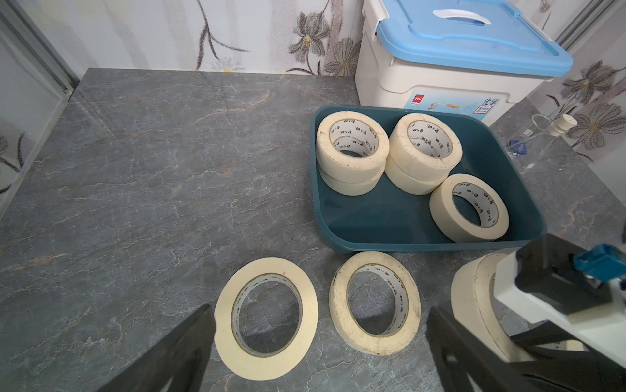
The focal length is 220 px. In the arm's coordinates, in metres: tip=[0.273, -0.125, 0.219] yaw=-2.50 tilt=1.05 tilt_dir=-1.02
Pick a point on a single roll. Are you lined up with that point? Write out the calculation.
Single roll: at (440, 211)
Going straight down, the gripper lands at: (292, 333)
Offset right in the image ≈ 0.235 m
Offset up in the image ≈ 0.164 m
Image right, in the arm's axes = (cos(yaw), sin(yaw)) = (cos(-2.50), sin(-2.50)) = (-0.801, -0.598)
Image up, in the arm's axes = (-sin(yaw), cos(yaw)) = (0.598, -0.801)
Move = offset right × image right + offset up × image up = 0.235 × (-0.801, -0.598) + 0.164 × (0.598, -0.801) = (-0.090, -0.272) m
Target = tip + move = (0.273, -0.125) + (-0.090, -0.272) = (0.183, -0.397) m
Distance to move = √((-0.090)² + (-0.272)²) = 0.287 m
Lined up (within 0.02 m)? 0.287 ≥ 0.02, so no
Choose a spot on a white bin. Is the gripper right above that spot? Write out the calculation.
White bin: at (423, 77)
Going straight down, the gripper lands at: (292, 333)
Offset right in the image ≈ 0.188 m
Offset up in the image ≈ 0.335 m
Image right, in the arm's axes = (cos(yaw), sin(yaw)) = (cos(-2.50), sin(-2.50)) = (-0.801, -0.598)
Image up, in the arm's axes = (-sin(yaw), cos(yaw)) = (0.598, -0.801)
Move = offset right × image right + offset up × image up = 0.188 × (-0.801, -0.598) + 0.335 × (0.598, -0.801) = (0.050, -0.381) m
Target = tip + move = (0.273, -0.125) + (0.050, -0.381) = (0.323, -0.506) m
Distance to move = √(0.050² + (-0.381)²) = 0.384 m
Lined up (within 0.02 m)? 0.384 ≥ 0.02, so no
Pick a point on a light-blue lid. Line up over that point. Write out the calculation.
Light-blue lid: at (473, 43)
Going straight down, the gripper lands at: (292, 333)
Offset right in the image ≈ 0.255 m
Offset up in the image ≈ 0.363 m
Image right, in the arm's axes = (cos(yaw), sin(yaw)) = (cos(-2.50), sin(-2.50)) = (-0.801, -0.598)
Image up, in the arm's axes = (-sin(yaw), cos(yaw)) = (0.598, -0.801)
Move = offset right × image right + offset up × image up = 0.255 × (-0.801, -0.598) + 0.363 × (0.598, -0.801) = (0.013, -0.443) m
Target = tip + move = (0.273, -0.125) + (0.013, -0.443) = (0.286, -0.568) m
Distance to move = √(0.013² + (-0.443)²) = 0.443 m
Lined up to begin with (within 0.02 m)? 0.443 ≥ 0.02, so no
